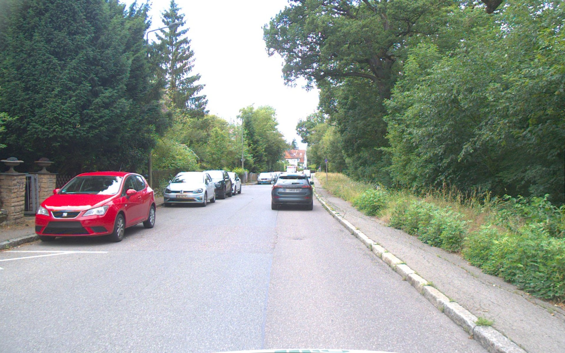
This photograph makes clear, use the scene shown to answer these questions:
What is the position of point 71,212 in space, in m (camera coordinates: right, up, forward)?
(-4.23, -0.73, 9.34)

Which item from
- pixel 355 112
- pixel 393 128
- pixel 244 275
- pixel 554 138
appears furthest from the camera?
pixel 355 112

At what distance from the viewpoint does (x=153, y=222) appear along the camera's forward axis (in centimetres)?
1264

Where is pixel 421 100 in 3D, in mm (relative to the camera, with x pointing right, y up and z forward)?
(4888, 2534, 17235)

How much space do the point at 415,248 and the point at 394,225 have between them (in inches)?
157

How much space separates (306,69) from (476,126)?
19140 mm

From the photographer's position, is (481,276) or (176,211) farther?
(176,211)

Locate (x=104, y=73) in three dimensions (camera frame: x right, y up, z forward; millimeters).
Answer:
(-5325, 2776, 13882)

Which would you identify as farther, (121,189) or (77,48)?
(77,48)

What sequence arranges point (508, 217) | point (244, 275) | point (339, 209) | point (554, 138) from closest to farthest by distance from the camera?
point (244, 275)
point (508, 217)
point (554, 138)
point (339, 209)

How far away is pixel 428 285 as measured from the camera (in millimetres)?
6177

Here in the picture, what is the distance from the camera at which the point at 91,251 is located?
876 cm

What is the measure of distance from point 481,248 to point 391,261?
1.45 metres

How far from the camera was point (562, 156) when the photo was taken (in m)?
12.1

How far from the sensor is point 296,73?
3722 centimetres

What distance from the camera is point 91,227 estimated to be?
31.1 ft

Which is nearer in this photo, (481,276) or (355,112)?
(481,276)

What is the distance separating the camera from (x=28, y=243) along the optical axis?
31.6 feet

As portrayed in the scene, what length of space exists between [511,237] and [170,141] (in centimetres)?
2598

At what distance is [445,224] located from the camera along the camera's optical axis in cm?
926

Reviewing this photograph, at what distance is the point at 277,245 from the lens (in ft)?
32.5

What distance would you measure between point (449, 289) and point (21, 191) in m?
10.7

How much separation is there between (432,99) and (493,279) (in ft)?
37.3
